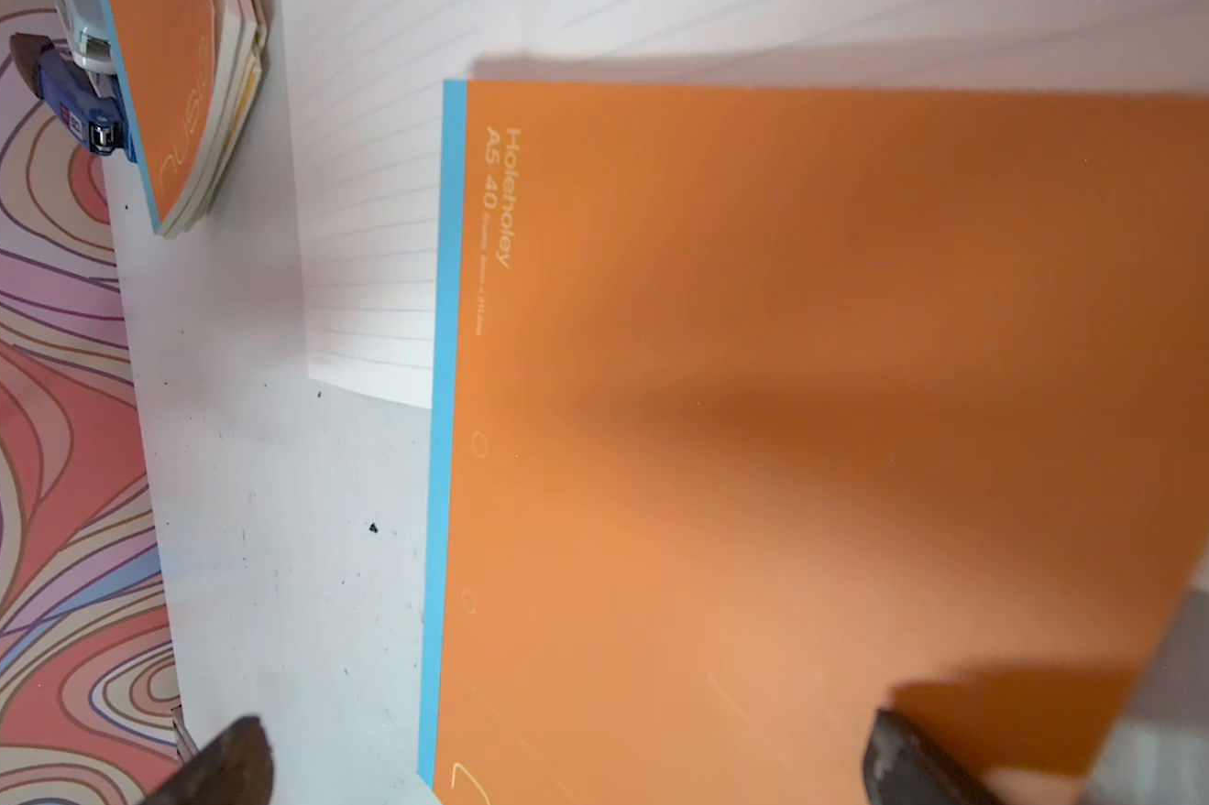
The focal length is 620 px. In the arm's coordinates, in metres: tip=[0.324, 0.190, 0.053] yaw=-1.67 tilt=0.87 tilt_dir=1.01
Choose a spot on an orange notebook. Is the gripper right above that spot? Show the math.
Orange notebook: pixel (868, 361)
Spot straight below the gripper: (724, 659)
Gap right in the picture ≈ 0.025 m
Gap up in the picture ≈ 0.057 m
Picture right, in the arm's axes = (cos(yaw), sin(yaw)) = (cos(-1.67), sin(-1.67)) = (-0.099, -0.995)
Picture up, in the arm's axes = (-sin(yaw), cos(yaw)) = (0.995, -0.099)
Move = gap right · picture right + gap up · picture up = 0.025 · (-0.099, -0.995) + 0.057 · (0.995, -0.099) = (0.054, -0.031) m
Goal = tip + move = (0.324, 0.190) + (0.054, -0.031) = (0.378, 0.159) m
Distance to move = √(0.054² + (-0.031)²) = 0.062 m
Lined up (within 0.02 m)? 0.062 ≥ 0.02, so no
